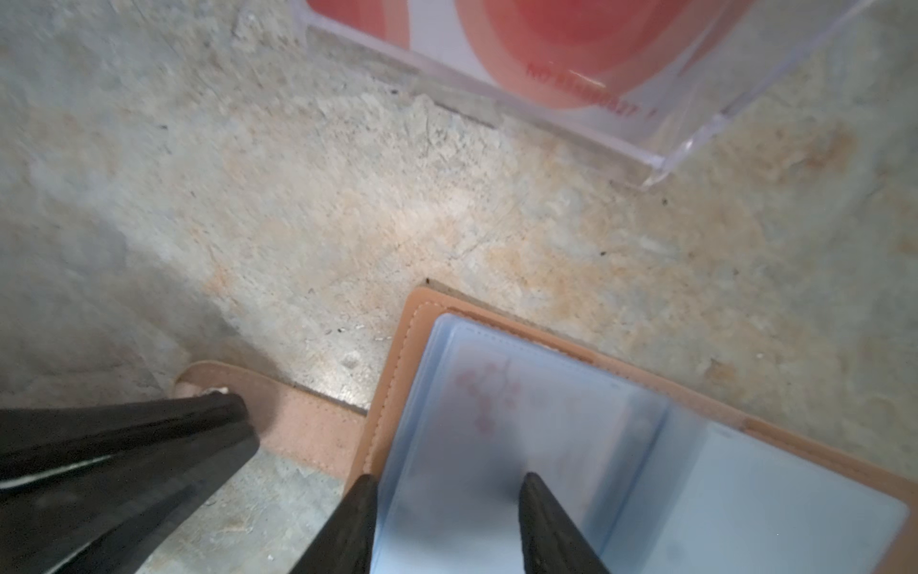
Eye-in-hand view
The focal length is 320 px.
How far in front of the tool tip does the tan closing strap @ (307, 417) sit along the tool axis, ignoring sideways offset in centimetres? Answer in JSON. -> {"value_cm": 1.5}
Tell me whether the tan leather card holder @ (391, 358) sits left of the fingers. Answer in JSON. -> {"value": true}
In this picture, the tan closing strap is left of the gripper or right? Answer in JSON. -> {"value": "left"}
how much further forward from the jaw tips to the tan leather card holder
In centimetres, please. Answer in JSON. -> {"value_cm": 2.0}
